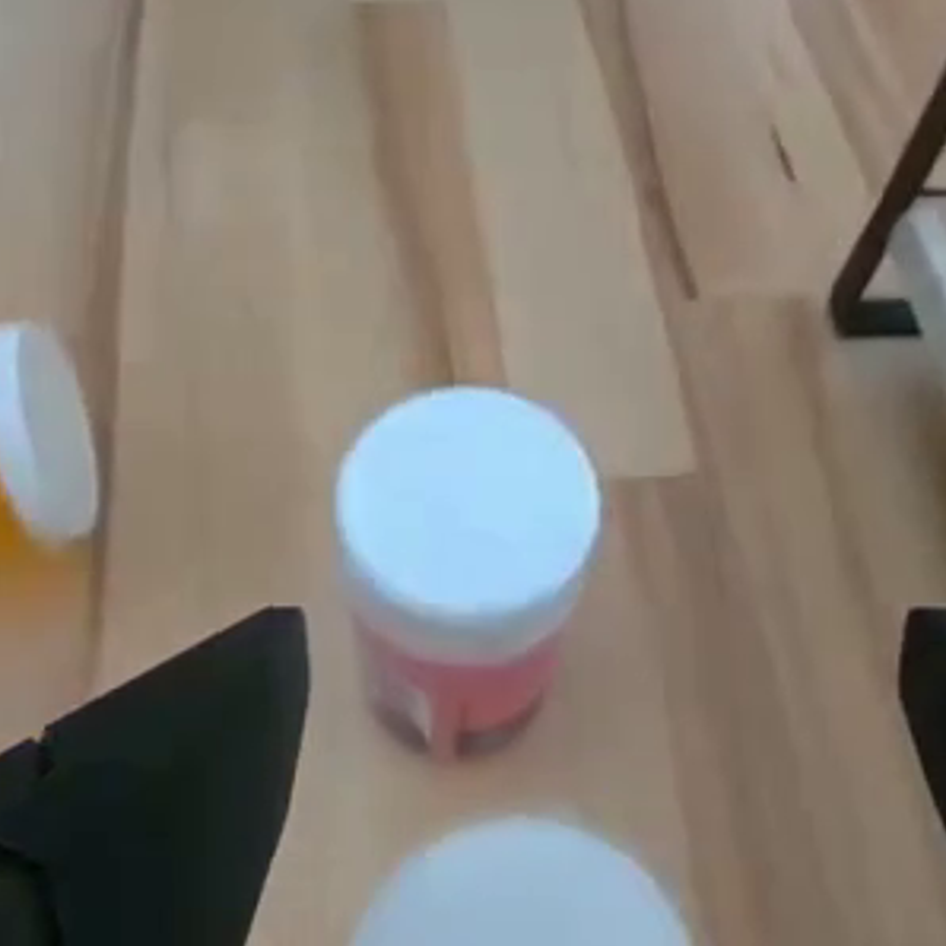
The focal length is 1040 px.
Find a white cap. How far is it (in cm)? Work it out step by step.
Location: (522, 941)
Endpoints: (360, 926), (684, 926)
Apparent size = 684 - 360 = 324 px
Physical size ≈ 4.1 cm
Distance from the camera = focal length · physical size / apparent size = 1040 · 4.1 / 324 = 13.2 cm
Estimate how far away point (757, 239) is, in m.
0.28
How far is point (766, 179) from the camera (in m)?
0.29
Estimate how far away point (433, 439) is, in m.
0.15
